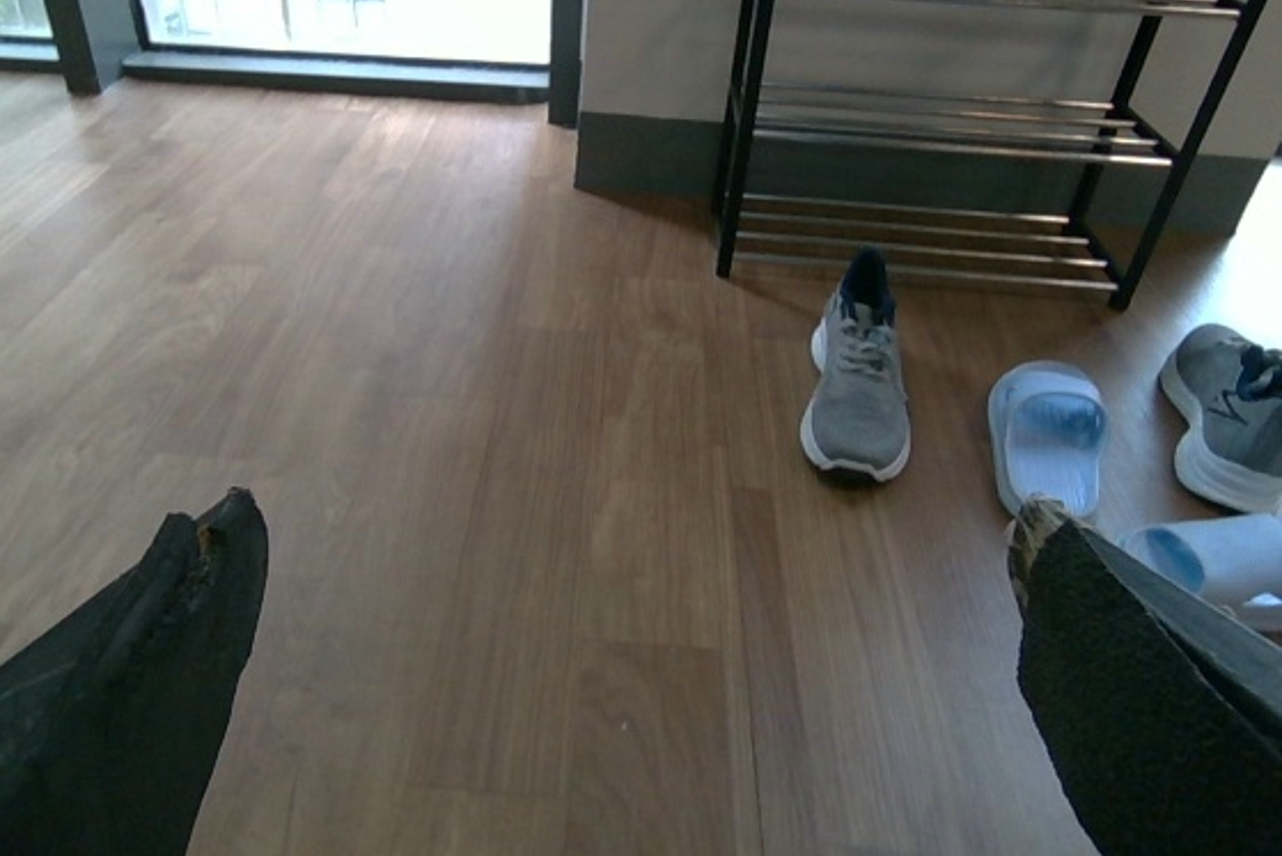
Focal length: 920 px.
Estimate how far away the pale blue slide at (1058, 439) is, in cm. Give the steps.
Real size ~ 9.6 cm
Opposite edges: (991, 439), (1104, 439)
Size in the image = 1104 - 991 = 113 px
Depth = focal length * real size / size in the image = 920 * 9.6 / 113 = 78.2 cm
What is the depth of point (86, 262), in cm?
114.2
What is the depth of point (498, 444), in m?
0.86
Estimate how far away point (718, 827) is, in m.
0.58
